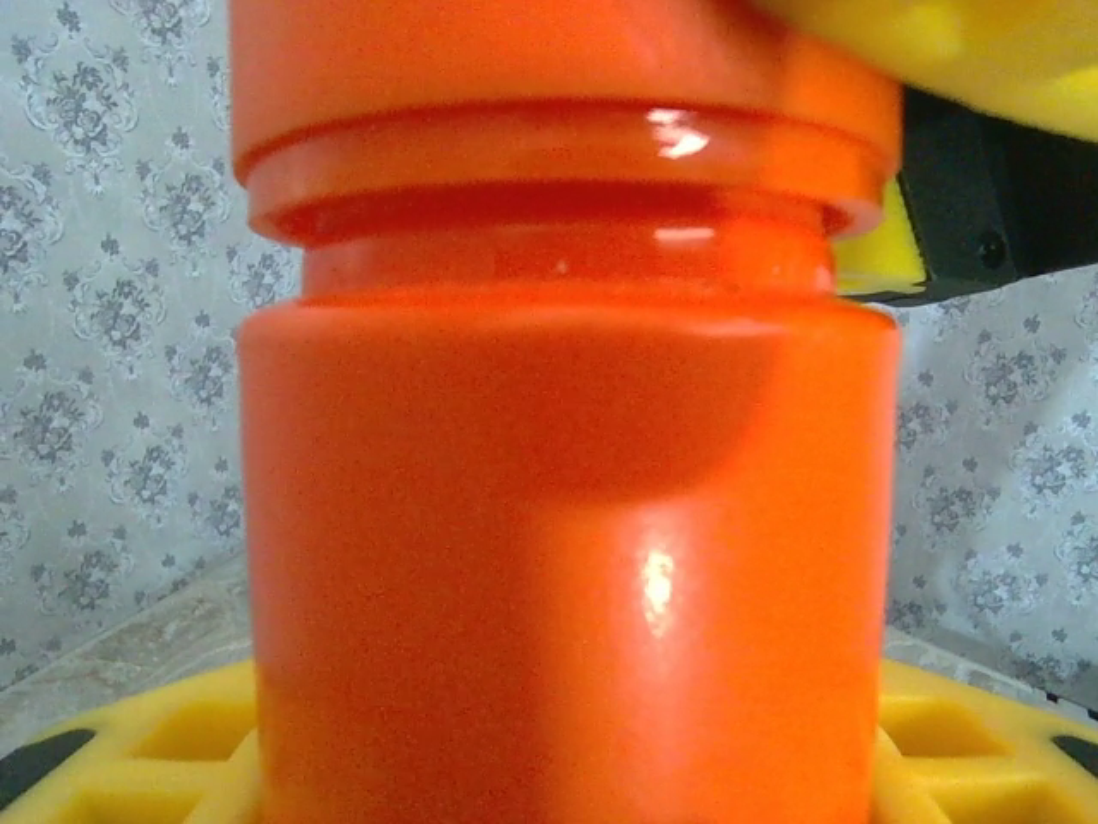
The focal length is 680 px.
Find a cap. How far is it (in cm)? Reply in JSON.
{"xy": [567, 71], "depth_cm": 4.1}
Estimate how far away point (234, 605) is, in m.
0.536
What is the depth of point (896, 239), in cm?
9.9
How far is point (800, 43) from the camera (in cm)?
4.0
